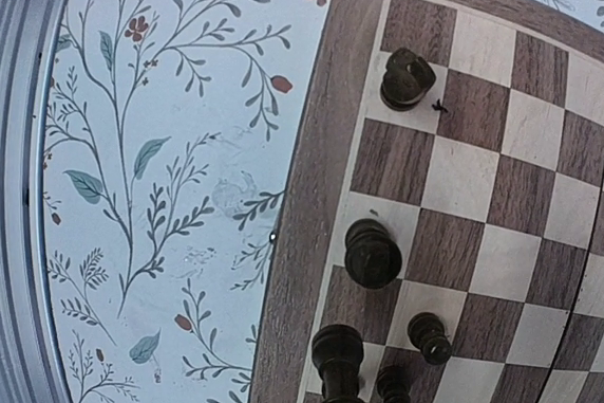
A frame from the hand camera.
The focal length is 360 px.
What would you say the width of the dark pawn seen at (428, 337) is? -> Approximately 1.3 cm.
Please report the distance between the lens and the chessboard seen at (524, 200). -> 14.2 cm from the camera.
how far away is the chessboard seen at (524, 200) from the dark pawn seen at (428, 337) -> The distance is about 7.3 cm.
